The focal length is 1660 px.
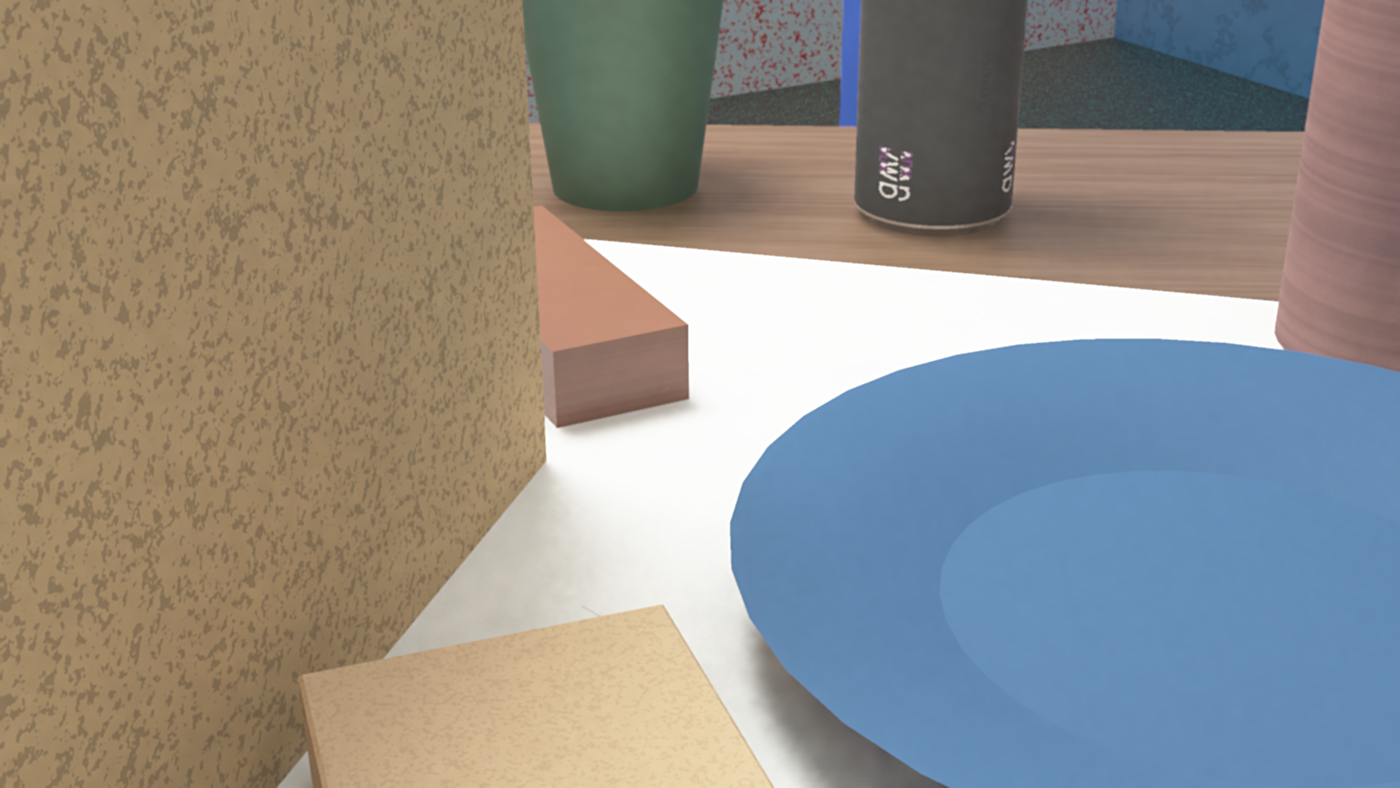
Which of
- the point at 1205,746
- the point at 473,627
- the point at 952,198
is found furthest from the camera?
the point at 952,198

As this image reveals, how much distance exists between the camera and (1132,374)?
0.408 meters

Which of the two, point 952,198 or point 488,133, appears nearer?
point 488,133

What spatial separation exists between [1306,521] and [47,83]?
0.899 feet

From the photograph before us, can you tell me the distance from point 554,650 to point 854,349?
0.630 ft

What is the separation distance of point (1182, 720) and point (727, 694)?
0.084 metres

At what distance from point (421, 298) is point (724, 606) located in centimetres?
8.8

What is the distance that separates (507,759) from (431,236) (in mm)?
111

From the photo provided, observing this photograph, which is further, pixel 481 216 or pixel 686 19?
pixel 686 19

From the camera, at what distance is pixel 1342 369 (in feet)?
1.320

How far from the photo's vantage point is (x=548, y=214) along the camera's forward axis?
499 mm

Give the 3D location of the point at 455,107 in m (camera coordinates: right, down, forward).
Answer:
(-0.048, -0.057, 0.329)

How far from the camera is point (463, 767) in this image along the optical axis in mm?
261

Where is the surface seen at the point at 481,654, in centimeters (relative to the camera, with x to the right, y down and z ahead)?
(-3.8, 4.5, 28.9)

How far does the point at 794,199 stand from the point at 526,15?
0.111 meters

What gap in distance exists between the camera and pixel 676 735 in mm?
268

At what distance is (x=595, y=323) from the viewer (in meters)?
0.424

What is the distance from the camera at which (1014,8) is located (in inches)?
20.38

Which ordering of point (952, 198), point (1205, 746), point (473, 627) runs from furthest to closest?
1. point (952, 198)
2. point (473, 627)
3. point (1205, 746)

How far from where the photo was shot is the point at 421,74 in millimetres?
313

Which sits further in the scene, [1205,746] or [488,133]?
[488,133]

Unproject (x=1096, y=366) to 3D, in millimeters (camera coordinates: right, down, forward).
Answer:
(98, -7, 410)

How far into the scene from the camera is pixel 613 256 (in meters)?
0.526
